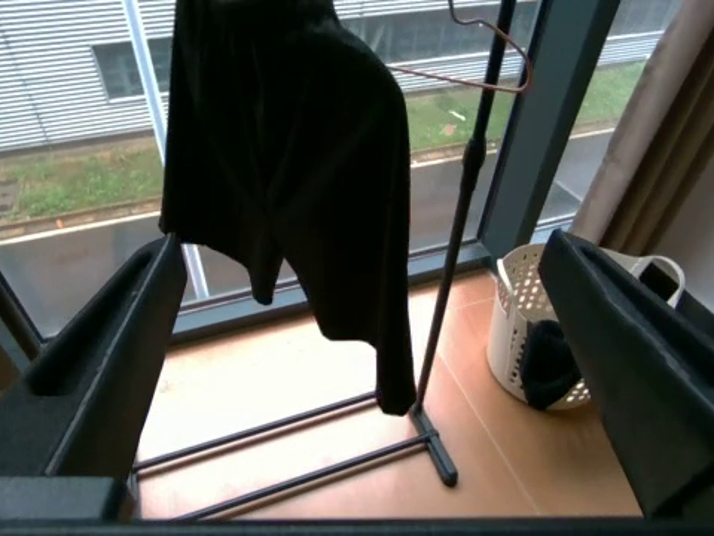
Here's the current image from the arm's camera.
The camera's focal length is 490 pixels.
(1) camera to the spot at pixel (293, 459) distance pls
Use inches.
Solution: 47.2 inches
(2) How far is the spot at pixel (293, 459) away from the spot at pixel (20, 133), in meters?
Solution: 0.953 meters
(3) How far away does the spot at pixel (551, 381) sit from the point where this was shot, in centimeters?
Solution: 117.4 centimeters
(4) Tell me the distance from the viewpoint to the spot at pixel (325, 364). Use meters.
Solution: 1.416 meters
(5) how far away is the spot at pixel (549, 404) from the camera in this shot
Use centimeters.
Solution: 121.9 centimeters
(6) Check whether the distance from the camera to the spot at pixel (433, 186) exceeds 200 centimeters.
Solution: nope
